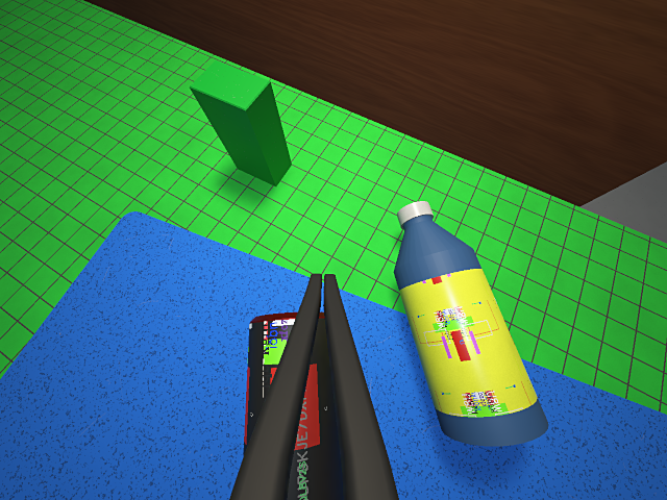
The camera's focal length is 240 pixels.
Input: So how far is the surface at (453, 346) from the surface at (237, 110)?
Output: 0.231 m
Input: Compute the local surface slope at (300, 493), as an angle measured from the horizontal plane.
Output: 15°
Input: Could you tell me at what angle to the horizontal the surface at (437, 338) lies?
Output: 49°
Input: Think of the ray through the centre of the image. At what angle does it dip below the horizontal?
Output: 71°
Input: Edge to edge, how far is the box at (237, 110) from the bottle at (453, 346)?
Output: 0.134 m
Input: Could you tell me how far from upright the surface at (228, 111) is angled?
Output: 0°
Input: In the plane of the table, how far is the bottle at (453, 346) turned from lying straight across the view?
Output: 78°
